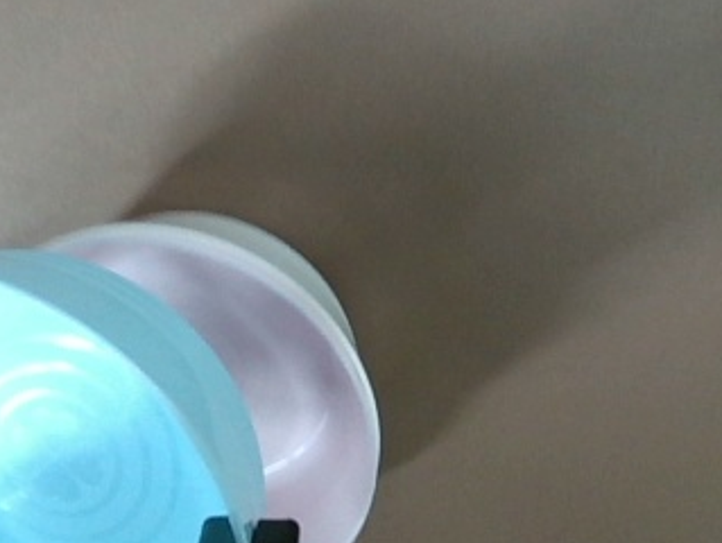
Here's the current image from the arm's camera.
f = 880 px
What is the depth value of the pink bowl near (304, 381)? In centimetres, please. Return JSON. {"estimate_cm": 25.4}
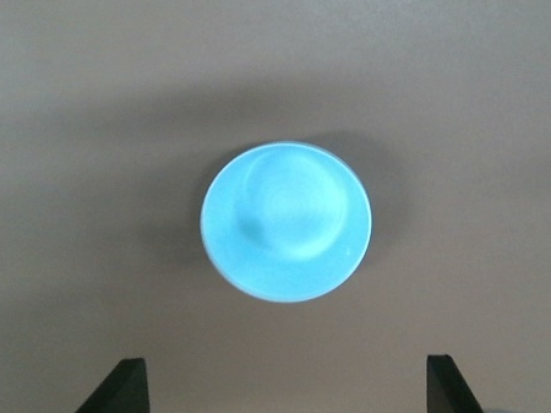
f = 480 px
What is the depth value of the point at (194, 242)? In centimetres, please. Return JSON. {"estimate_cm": 39.7}
